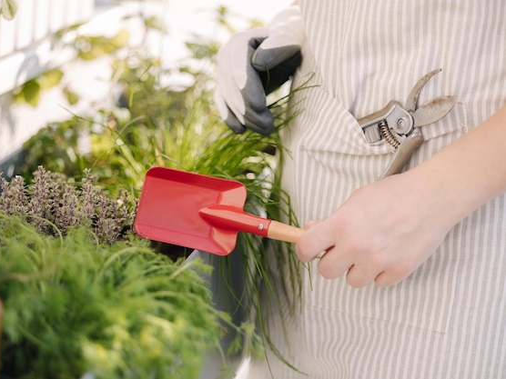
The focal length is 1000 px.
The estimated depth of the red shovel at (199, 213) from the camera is 107.3 cm.
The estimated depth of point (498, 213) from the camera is 102.0 cm.
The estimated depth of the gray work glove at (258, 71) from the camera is 120.0 cm.
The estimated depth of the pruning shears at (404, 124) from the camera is 102.4 cm.
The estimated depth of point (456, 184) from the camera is 94.8 cm.
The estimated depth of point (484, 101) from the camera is 100.5 cm.
